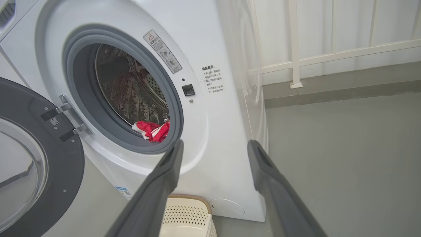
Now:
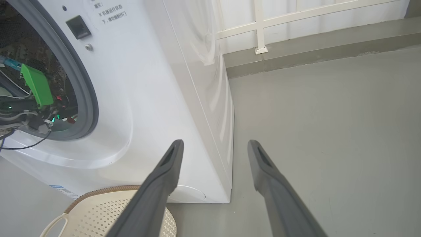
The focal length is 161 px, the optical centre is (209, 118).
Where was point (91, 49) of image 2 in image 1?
[192, 101]
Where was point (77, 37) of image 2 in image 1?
[185, 95]
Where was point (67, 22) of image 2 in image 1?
[182, 87]
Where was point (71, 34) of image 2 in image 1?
[181, 92]
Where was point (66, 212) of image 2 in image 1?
hidden
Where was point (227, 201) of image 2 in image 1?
[263, 220]
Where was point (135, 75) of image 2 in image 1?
[218, 120]
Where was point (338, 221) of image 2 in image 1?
out of view
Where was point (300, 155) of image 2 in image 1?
[332, 188]
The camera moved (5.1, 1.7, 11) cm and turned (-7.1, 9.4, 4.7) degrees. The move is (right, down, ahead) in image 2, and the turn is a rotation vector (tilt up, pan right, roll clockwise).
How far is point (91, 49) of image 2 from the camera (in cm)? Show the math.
Same point in image 1: (192, 101)
Lens distortion: small
With the camera's turn undone = (192, 101) rotated by (7.1, -9.4, -4.7) degrees = (162, 82)
Disparity in x = 162 - 91 = 71 px
Pixels from centre = 162 - 209 = -47 px
Depth = (focal length * move right - pixels from centre * move ahead) / disparity = (161 * 5.1 - (-47) * 11) / 71 = (821.1 - (-517)) / 71 = 1338.1 / 71 = 18.8 cm
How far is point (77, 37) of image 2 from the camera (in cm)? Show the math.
Same point in image 1: (185, 95)
Lens distortion: too large to triangulate
Estimated depth: about 17.5 cm
